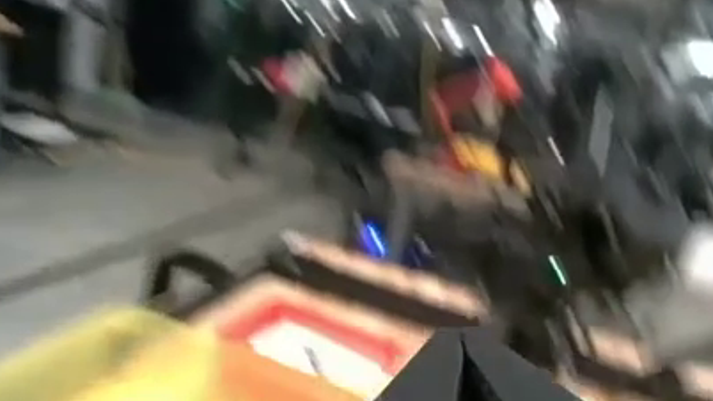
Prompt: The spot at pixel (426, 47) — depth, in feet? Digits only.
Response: 12.5

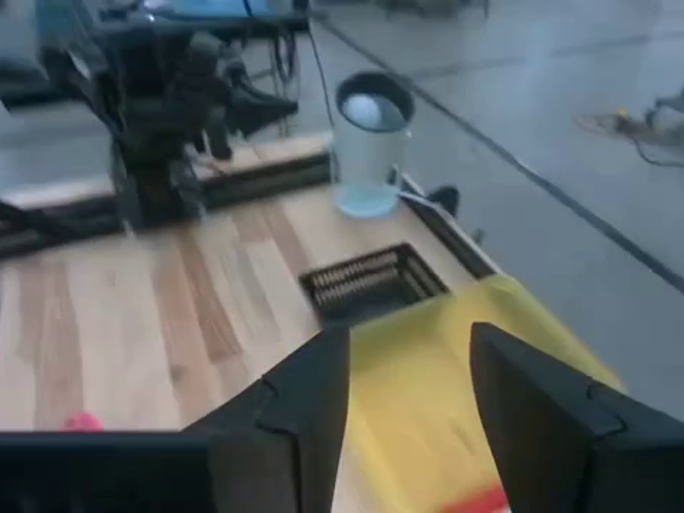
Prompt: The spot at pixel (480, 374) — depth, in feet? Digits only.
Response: 0.3

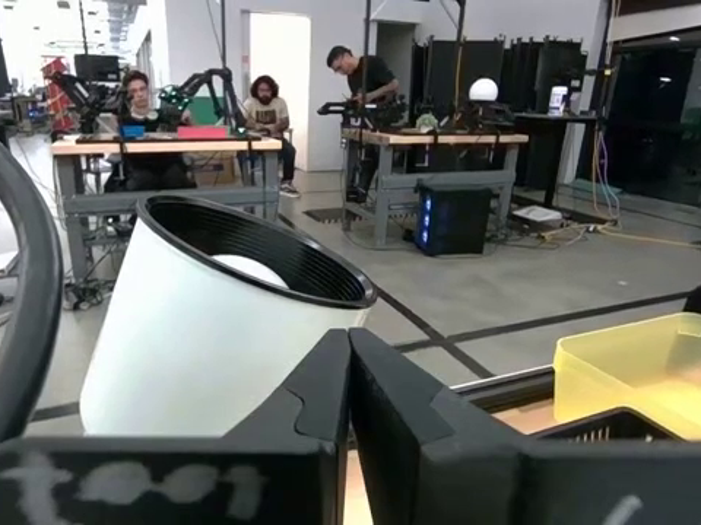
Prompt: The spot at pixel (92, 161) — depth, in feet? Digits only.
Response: 9.1

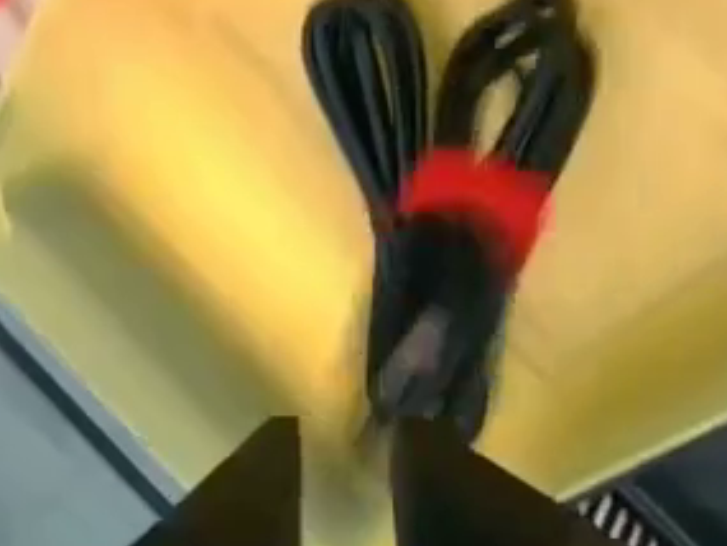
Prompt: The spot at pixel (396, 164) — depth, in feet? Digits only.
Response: 0.8

